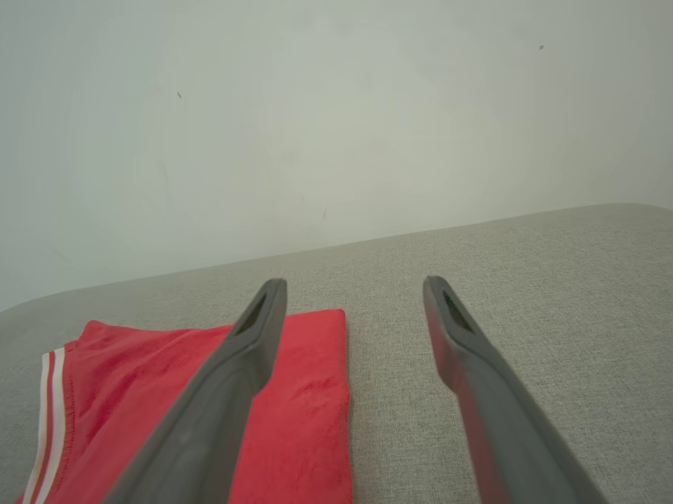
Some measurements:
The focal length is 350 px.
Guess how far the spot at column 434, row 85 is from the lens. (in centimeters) 52.9
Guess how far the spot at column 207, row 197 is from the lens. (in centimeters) 65.7
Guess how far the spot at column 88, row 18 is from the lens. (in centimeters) 56.8
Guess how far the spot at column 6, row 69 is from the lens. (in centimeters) 61.9
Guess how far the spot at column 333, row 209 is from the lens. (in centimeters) 63.0
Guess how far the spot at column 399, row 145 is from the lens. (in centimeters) 57.1
